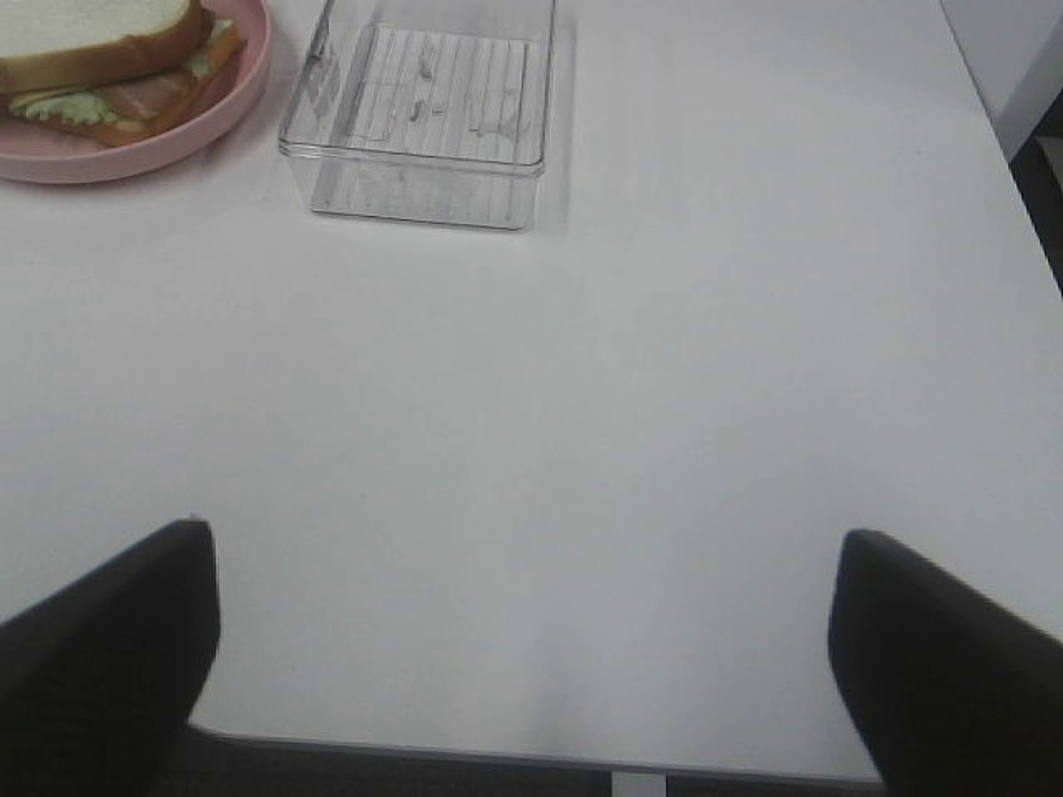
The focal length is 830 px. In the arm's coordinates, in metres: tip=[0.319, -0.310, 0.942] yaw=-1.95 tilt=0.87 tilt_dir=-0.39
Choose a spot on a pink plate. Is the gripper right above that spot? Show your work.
Pink plate: pixel (35, 153)
Going straight down, the gripper lands at: (509, 730)
Offset right in the image ≈ -0.254 m
Offset up in the image ≈ 0.285 m
Image right, in the arm's axes = (cos(yaw), sin(yaw)) = (cos(-1.95), sin(-1.95)) = (-0.370, -0.929)
Image up, in the arm's axes = (-sin(yaw), cos(yaw)) = (0.929, -0.370)
Move = offset right × image right + offset up × image up = -0.254 × (-0.370, -0.929) + 0.285 × (0.929, -0.370) = (0.359, 0.131) m
Goal = tip + move = (0.319, -0.310) + (0.359, 0.131) = (0.678, -0.179) m
Length of the move = √(0.359² + 0.131²) = 0.382 m
Lined up (within 0.02 m)? 0.382 ≥ 0.02, so no
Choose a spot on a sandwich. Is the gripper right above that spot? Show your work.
Sandwich: pixel (112, 73)
Going straight down, the gripper lands at: (509, 730)
Offset right in the image ≈ -0.213 m
Offset up in the image ≈ 0.322 m
Image right, in the arm's axes = (cos(yaw), sin(yaw)) = (cos(-1.95), sin(-1.95)) = (-0.370, -0.929)
Image up, in the arm's axes = (-sin(yaw), cos(yaw)) = (0.929, -0.370)
Move = offset right × image right + offset up × image up = -0.213 × (-0.370, -0.929) + 0.322 × (0.929, -0.370) = (0.378, 0.079) m
Goal = tip + move = (0.319, -0.310) + (0.378, 0.079) = (0.697, -0.231) m
Length of the move = √(0.378² + 0.079²) = 0.386 m
Lined up (within 0.02 m)? 0.386 ≥ 0.02, so no
